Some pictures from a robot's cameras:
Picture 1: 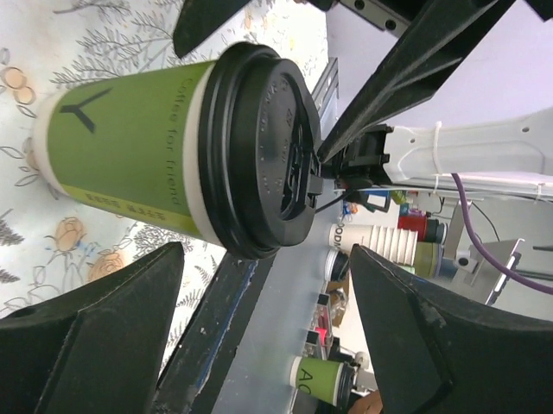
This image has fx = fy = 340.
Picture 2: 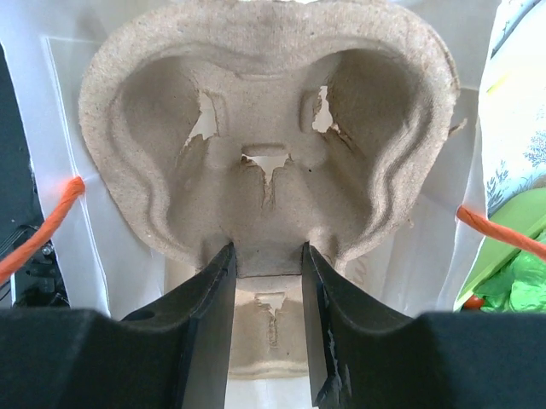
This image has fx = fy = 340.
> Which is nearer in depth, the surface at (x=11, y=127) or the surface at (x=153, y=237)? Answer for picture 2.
The surface at (x=153, y=237)
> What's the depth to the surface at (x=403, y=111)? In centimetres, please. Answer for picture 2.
Around 10.2 cm
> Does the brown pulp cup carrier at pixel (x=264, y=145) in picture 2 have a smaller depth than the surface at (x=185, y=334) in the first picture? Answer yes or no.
Yes
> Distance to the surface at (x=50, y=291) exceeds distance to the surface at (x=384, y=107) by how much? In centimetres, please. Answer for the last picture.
Around 27.1 cm
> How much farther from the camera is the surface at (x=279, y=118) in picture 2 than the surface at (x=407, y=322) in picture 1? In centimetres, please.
4.6 cm
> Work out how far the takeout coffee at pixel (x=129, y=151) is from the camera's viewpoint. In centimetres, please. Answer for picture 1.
Around 12.8 cm
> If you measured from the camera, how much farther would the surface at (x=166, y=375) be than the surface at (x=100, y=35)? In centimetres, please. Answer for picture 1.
Around 10.4 cm
